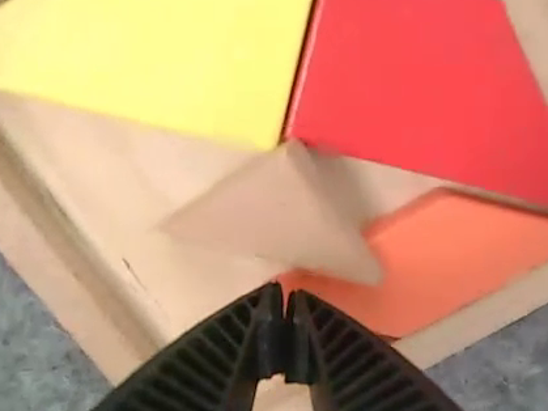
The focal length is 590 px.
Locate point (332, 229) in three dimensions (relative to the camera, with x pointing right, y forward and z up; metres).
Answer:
(0.013, 0.126, -0.005)

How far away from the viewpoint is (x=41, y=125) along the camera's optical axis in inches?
5.06

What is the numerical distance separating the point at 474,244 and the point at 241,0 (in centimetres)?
7.0

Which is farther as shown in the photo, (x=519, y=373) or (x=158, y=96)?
(x=519, y=373)

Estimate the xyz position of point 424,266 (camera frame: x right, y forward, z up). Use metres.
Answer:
(0.033, 0.130, -0.014)

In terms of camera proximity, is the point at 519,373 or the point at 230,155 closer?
the point at 230,155

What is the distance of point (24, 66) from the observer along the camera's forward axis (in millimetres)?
117

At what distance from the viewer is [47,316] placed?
0.14m

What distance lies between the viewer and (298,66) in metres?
0.12

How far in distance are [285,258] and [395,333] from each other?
0.104 feet

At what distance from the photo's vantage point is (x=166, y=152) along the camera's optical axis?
129 mm

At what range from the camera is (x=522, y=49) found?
0.375 feet

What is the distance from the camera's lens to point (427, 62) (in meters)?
0.12

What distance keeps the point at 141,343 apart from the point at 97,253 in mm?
23

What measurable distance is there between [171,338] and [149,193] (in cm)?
3.6

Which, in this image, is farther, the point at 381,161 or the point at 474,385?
the point at 474,385

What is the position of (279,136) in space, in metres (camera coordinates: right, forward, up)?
(0.001, 0.120, 0.014)

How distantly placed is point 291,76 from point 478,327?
2.80 inches

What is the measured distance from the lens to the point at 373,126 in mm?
119

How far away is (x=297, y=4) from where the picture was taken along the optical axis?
111 millimetres
